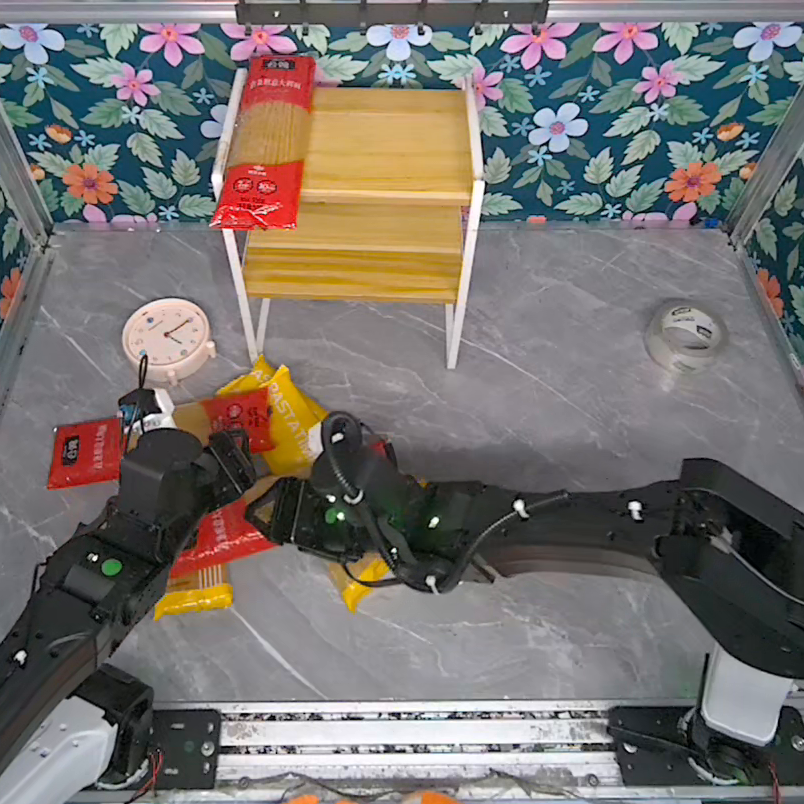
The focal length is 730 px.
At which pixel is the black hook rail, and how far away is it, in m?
(303, 13), 0.936 m
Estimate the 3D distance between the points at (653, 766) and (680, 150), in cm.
84.6
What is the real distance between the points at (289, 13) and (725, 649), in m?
0.81
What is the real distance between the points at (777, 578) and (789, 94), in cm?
83.3
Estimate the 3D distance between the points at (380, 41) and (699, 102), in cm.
48.7
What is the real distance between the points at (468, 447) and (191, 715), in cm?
45.3
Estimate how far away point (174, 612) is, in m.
0.84
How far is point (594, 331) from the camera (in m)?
1.10
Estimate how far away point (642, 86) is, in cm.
106.9
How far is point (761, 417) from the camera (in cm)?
100.6
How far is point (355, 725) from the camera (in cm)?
78.4
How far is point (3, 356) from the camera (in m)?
1.13
